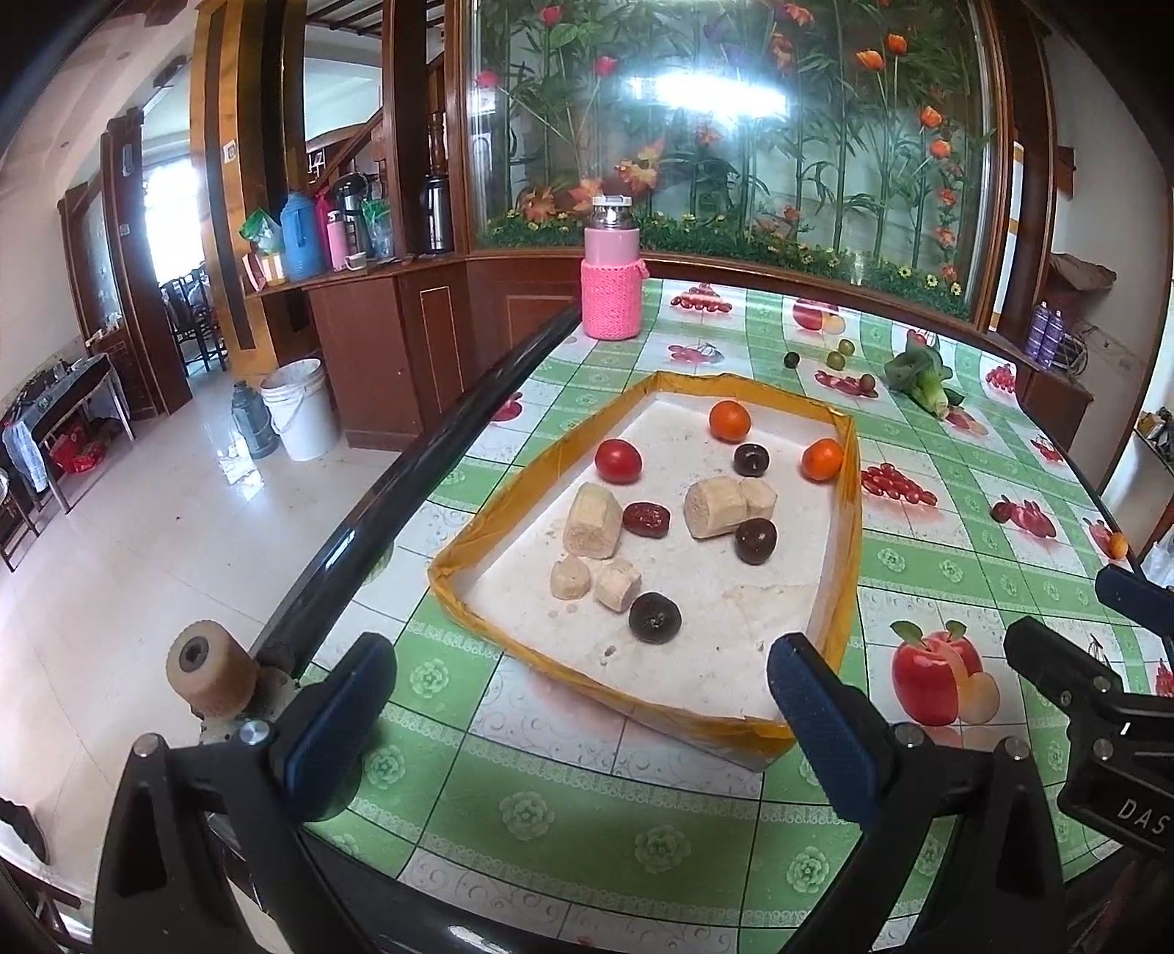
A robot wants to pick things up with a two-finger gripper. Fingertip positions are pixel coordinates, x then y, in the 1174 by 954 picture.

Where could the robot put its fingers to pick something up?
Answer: [[668, 504], [788, 552]]

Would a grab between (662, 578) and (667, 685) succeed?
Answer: Yes

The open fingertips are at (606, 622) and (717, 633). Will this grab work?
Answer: No

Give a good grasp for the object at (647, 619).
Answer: [[620, 655], [679, 602]]

